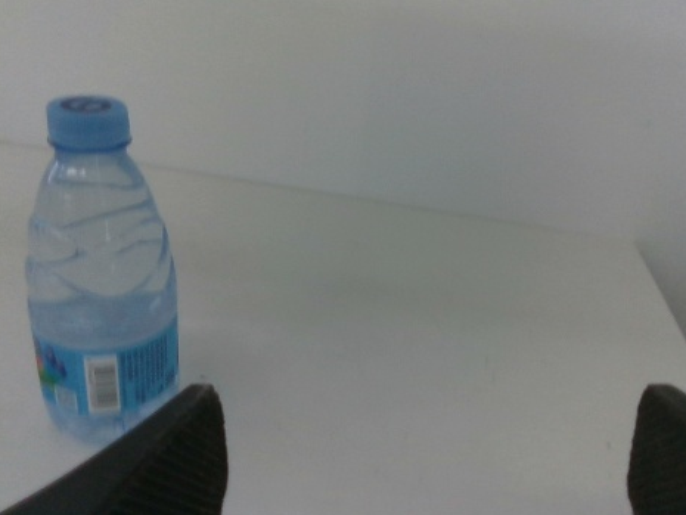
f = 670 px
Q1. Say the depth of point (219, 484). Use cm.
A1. 11.6 cm

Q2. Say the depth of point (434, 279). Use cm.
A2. 53.4 cm

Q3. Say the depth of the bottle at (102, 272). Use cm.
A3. 30.1 cm

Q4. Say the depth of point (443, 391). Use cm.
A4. 41.0 cm

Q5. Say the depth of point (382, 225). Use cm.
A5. 61.3 cm

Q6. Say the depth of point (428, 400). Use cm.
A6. 40.2 cm

